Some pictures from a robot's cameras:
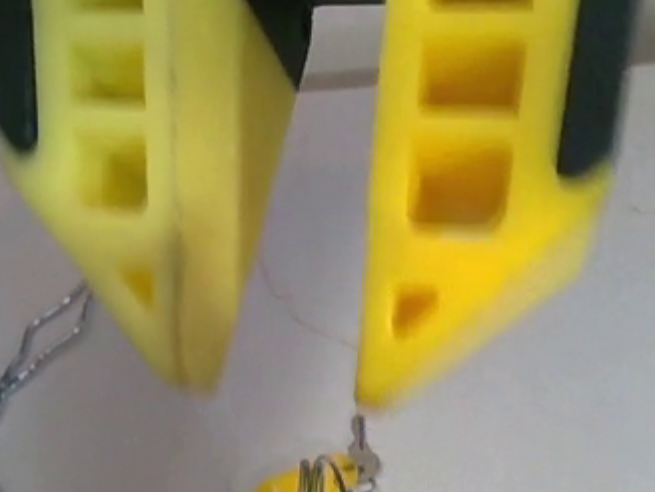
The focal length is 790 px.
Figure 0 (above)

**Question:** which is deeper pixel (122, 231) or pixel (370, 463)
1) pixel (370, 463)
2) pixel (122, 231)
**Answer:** 1)

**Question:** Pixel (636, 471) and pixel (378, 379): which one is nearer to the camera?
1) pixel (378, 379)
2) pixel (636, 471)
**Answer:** 1)

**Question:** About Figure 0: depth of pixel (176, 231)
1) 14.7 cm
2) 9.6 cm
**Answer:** 2)

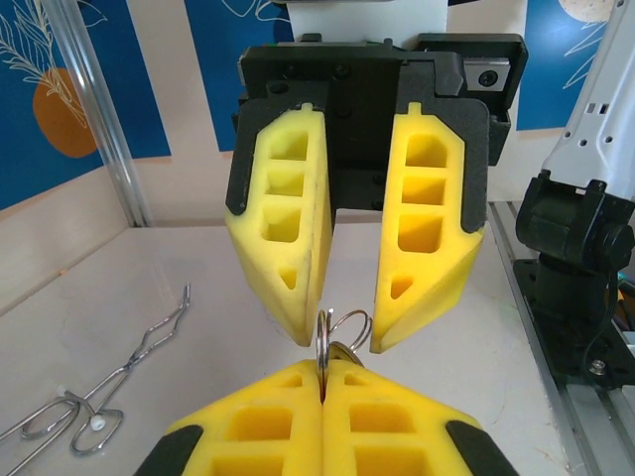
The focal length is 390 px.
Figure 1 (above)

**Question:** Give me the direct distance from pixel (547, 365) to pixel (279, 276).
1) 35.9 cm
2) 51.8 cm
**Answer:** 1)

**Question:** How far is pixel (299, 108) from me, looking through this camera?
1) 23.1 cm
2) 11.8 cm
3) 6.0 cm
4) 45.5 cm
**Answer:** 2)

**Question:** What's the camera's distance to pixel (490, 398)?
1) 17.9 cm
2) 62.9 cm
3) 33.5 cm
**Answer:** 3)

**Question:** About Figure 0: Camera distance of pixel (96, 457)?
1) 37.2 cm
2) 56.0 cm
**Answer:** 1)

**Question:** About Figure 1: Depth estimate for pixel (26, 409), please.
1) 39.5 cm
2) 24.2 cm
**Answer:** 1)

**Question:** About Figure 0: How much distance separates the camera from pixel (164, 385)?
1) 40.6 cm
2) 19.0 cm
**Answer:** 1)

